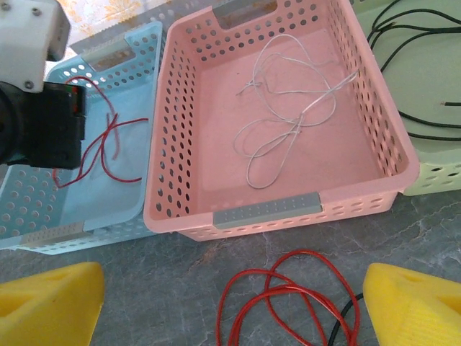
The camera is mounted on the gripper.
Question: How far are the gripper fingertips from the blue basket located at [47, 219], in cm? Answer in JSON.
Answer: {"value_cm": 37.3}

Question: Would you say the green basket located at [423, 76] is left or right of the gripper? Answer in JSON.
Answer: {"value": "right"}

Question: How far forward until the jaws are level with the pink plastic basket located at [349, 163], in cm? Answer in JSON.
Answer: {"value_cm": 18.5}

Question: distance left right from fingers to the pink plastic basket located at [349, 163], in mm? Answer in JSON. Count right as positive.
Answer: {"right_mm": 115}

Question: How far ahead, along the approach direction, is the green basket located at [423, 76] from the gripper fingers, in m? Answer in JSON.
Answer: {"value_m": 0.242}

